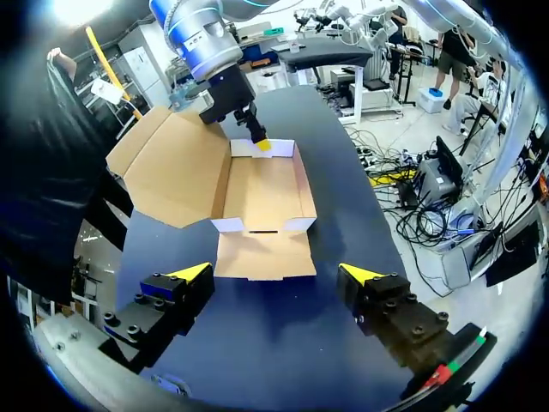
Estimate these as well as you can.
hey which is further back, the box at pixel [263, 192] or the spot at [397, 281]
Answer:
The box at pixel [263, 192].
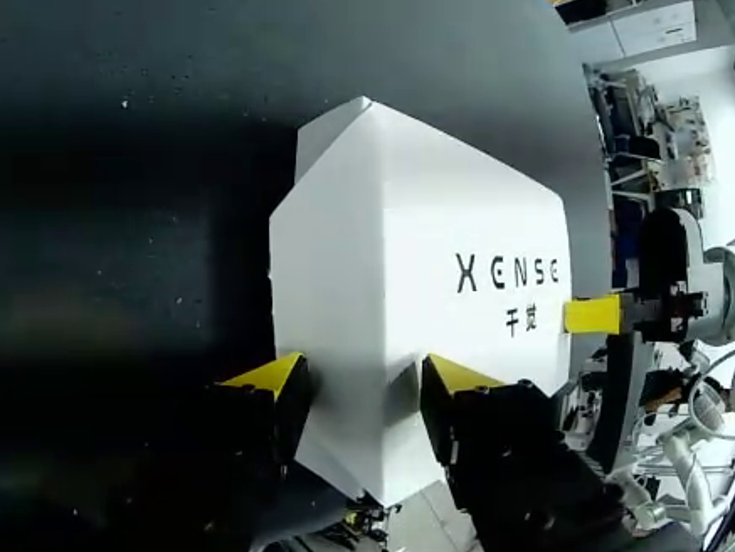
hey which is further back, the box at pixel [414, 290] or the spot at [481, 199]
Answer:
The spot at [481, 199].
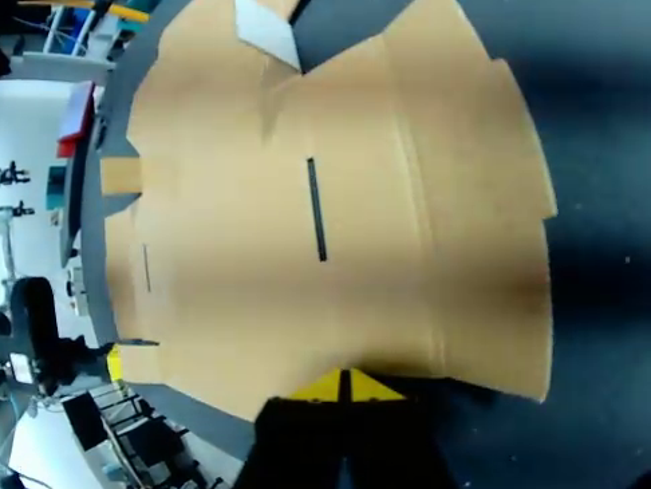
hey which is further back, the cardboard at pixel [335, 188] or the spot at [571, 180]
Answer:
The cardboard at pixel [335, 188].
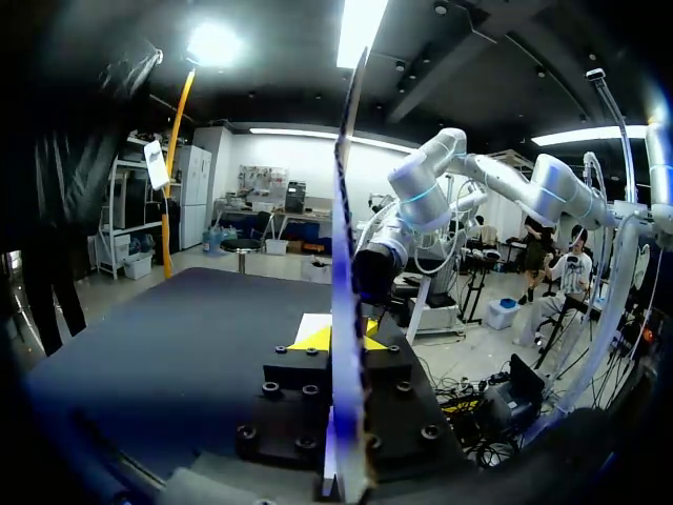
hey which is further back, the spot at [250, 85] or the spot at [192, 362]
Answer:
The spot at [250, 85].
